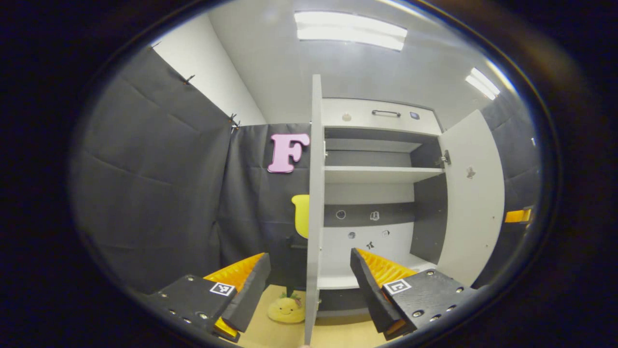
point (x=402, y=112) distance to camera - 12.0 inches
